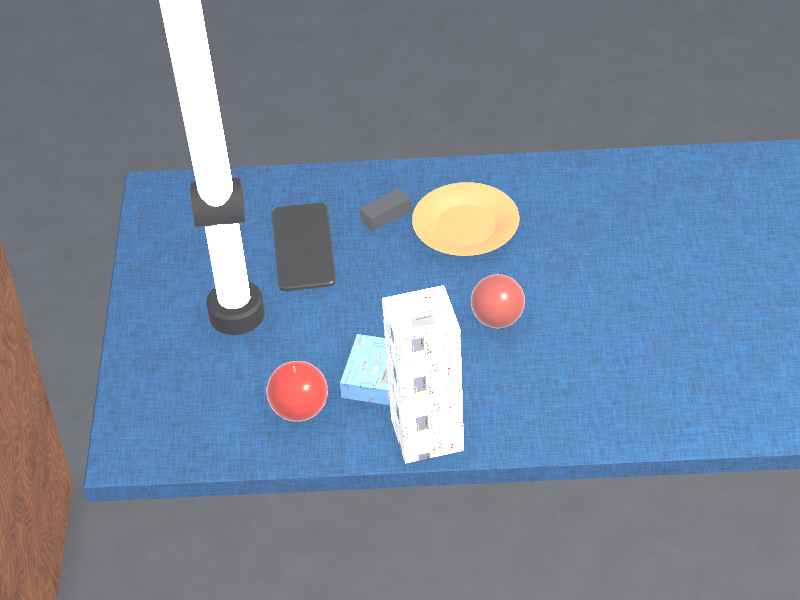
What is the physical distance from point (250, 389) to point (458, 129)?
149.1cm

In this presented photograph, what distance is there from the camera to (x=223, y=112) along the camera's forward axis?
3.508m

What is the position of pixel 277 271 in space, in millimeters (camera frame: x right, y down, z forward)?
(-158, -37, 2175)

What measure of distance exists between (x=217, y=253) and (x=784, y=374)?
0.694 m

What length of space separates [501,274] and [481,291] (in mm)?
38

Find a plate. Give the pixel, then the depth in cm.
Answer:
[465,219], 223.2 cm

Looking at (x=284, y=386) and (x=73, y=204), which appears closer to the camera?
(x=284, y=386)

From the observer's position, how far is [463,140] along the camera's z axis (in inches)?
134.28

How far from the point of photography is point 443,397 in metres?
1.889

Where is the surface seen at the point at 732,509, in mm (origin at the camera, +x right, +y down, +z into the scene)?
(540, 340, 2744)

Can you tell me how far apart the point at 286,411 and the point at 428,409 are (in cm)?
18.0

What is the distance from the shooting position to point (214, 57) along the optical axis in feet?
11.936

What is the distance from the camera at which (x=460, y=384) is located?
1881 millimetres

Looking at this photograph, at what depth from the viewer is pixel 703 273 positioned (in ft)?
7.047

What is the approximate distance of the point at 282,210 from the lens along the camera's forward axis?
2.254 meters

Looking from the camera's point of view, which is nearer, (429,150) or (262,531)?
(262,531)

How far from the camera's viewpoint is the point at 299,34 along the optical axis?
368.1cm

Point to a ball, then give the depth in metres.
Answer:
[497, 301], 2.051 metres

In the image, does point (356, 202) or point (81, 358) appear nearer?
point (356, 202)
